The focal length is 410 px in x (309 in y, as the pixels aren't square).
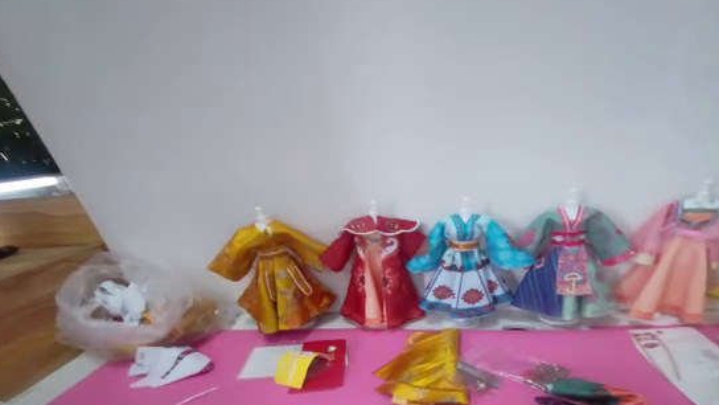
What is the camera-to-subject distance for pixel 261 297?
0.647 meters

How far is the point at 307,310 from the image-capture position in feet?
2.147

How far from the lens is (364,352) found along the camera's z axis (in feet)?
1.851

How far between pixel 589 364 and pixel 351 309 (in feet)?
1.243

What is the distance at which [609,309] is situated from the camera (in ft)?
1.887

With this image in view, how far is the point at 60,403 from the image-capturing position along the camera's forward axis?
19.72 inches

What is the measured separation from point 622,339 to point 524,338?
14.0cm

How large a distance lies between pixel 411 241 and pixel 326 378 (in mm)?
301

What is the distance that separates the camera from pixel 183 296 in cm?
65.6

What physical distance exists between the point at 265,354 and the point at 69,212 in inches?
19.37

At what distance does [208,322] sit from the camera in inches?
26.83

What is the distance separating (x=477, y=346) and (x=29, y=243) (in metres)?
0.823

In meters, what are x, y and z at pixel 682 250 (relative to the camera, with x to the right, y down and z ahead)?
(0.448, 0.082, 0.552)

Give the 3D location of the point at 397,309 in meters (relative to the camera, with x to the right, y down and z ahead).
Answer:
(0.059, 0.217, 0.624)

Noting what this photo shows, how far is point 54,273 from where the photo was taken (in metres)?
0.691

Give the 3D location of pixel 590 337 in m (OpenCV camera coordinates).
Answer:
(0.349, 0.256, 0.553)

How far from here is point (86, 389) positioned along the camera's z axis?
21.16 inches

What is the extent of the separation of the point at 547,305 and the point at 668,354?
0.181 metres
